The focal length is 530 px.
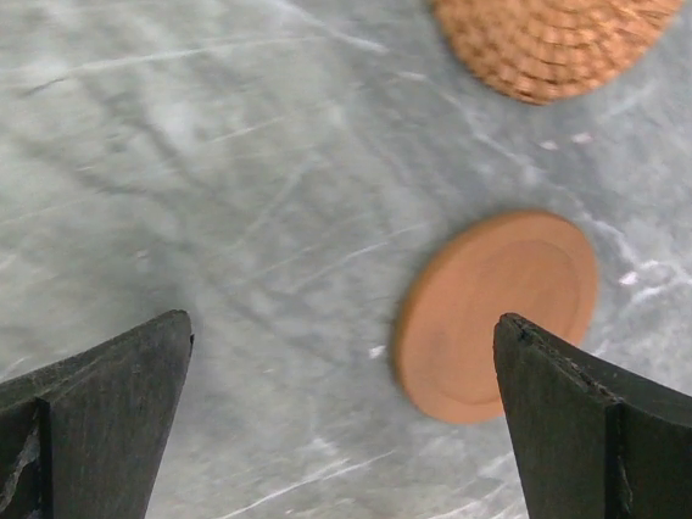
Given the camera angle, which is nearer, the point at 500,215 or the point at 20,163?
the point at 20,163

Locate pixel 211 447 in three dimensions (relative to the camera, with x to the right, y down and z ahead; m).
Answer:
(-0.045, 0.063, 0.177)

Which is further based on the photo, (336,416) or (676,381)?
(676,381)

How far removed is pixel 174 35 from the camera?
124 mm

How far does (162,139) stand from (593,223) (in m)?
0.161

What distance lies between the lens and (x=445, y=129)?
0.162 metres

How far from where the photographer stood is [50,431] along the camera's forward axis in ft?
0.282

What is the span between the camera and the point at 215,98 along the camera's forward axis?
5.25 inches

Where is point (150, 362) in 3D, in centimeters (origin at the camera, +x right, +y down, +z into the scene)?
(-4.6, 2.4, 12.5)

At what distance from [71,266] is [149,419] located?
0.147 feet

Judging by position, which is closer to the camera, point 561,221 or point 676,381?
point 561,221

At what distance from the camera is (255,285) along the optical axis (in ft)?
0.522

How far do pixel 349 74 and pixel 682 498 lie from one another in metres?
0.121

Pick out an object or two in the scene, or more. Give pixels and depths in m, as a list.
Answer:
- smooth reddish coaster (470, 314): 0.189 m
- woven coaster (556, 23): 0.155 m

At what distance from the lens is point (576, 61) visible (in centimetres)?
16.3

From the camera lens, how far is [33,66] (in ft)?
0.382

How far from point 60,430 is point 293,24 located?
4.10 inches

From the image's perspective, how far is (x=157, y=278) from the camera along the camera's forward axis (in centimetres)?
14.6
